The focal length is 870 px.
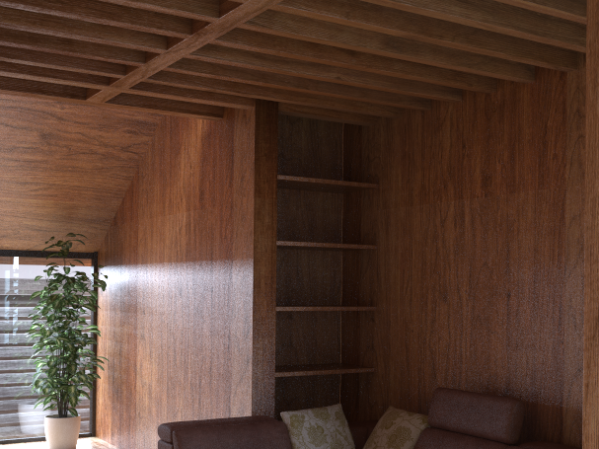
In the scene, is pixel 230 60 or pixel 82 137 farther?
pixel 82 137

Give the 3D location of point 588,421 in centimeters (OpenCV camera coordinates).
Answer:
(59, 40, 171)

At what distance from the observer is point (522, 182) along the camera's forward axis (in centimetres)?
428

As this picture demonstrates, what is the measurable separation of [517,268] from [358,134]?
1.73 meters

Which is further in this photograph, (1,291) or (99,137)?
(1,291)

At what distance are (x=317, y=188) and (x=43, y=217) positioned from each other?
8.42 feet

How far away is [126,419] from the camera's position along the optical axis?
679cm

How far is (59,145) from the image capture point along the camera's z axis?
6.37 m

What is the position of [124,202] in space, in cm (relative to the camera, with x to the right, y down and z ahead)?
(-135, -16, 701)

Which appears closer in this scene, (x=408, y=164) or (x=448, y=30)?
(x=448, y=30)

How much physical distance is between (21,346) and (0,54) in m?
3.69

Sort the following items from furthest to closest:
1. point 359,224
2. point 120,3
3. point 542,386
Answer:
point 359,224, point 542,386, point 120,3

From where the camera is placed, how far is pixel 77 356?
22.9ft

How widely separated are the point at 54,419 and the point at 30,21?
3975mm

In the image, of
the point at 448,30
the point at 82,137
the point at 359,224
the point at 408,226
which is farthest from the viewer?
the point at 82,137

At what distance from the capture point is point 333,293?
570 cm

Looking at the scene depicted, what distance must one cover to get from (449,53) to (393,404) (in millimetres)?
2186

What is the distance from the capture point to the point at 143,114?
6.29m

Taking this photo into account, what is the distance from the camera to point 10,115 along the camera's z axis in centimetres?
601

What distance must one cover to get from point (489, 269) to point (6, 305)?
14.3 ft

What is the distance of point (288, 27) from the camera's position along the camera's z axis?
3.61 m

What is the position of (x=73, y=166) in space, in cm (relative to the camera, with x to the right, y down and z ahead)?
(-163, -41, 659)

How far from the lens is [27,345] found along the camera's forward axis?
288 inches
